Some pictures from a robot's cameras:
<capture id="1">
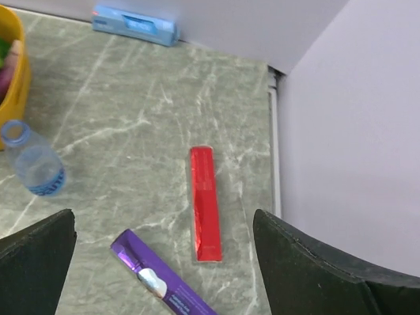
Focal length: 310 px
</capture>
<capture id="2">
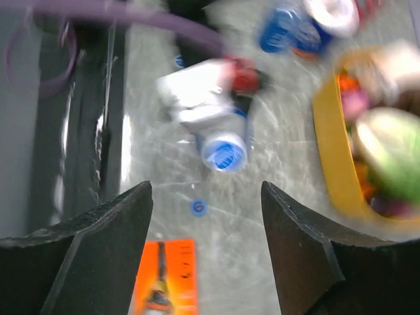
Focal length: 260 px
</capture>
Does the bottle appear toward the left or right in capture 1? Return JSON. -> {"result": "left"}
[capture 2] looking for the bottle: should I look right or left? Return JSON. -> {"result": "right"}
